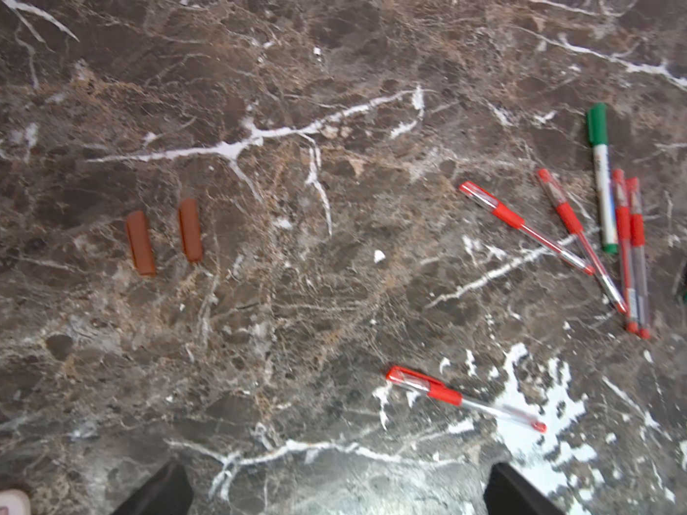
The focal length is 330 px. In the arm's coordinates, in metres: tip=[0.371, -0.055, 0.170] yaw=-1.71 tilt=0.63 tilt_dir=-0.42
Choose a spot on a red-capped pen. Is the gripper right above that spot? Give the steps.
Red-capped pen: pixel (407, 378)
Spot straight below the gripper: (289, 396)
Error right in the picture ≈ 0.094 m
Error up in the picture ≈ 0.010 m
Picture right, in the arm's axes = (cos(yaw), sin(yaw)) = (cos(-1.71), sin(-1.71)) = (-0.139, -0.990)
Picture up, in the arm's axes = (-sin(yaw), cos(yaw)) = (0.990, -0.139)
Move = error right × picture right + error up × picture up = 0.094 × (-0.139, -0.990) + 0.010 × (0.990, -0.139) = (-0.003, -0.094) m
Target = tip + move = (0.371, -0.055) + (-0.003, -0.094) = (0.368, -0.149) m
Length of the move = √((-0.003)² + (-0.094)²) = 0.094 m
Lined up (within 0.02 m)? 0.094 ≥ 0.02, so no
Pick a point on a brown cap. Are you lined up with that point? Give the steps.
Brown cap: pixel (136, 223)
Spot straight below the gripper: (289, 396)
Error right in the picture ≈ -0.109 m
Error up in the picture ≈ 0.116 m
Picture right, in the arm's axes = (cos(yaw), sin(yaw)) = (cos(-1.71), sin(-1.71)) = (-0.139, -0.990)
Picture up, in the arm's axes = (-sin(yaw), cos(yaw)) = (0.990, -0.139)
Move = error right × picture right + error up × picture up = -0.109 × (-0.139, -0.990) + 0.116 × (0.990, -0.139) = (0.130, 0.092) m
Target = tip + move = (0.371, -0.055) + (0.130, 0.092) = (0.501, 0.037) m
Length of the move = √(0.130² + 0.092²) = 0.159 m
Lined up (within 0.02 m)? 0.159 ≥ 0.02, so no
